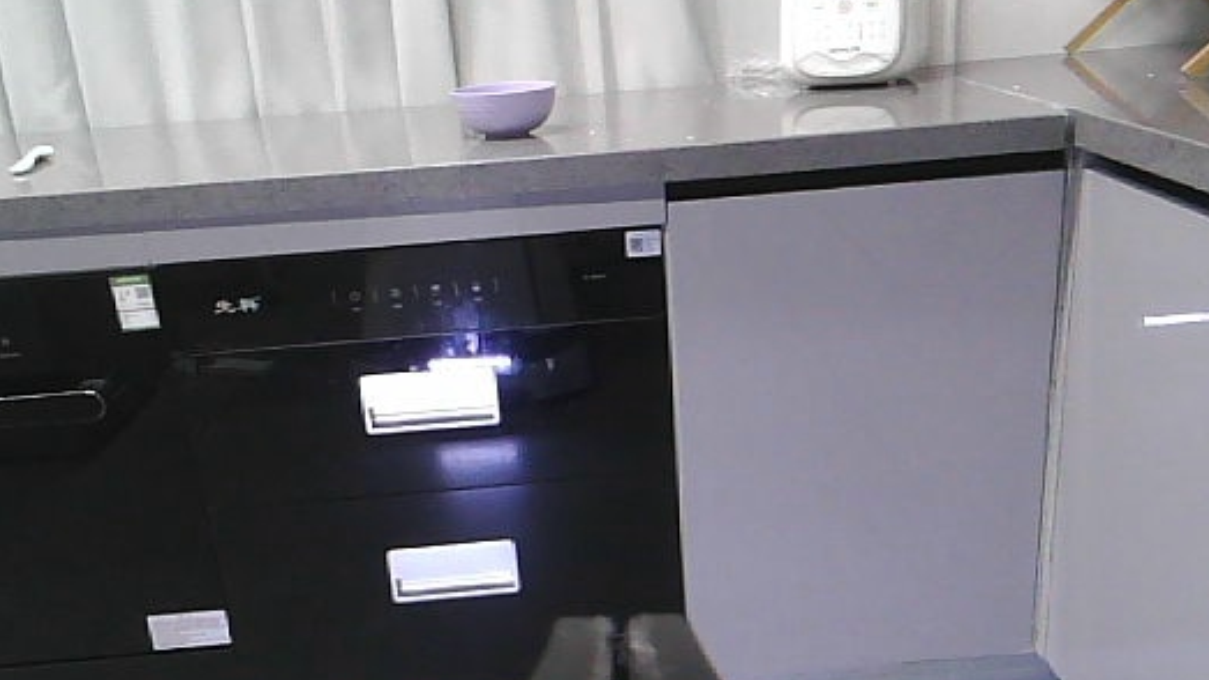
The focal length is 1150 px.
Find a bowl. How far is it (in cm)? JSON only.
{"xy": [502, 109], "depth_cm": 144.0}
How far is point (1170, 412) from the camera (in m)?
1.119
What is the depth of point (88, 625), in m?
1.480
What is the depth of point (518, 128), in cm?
147.0
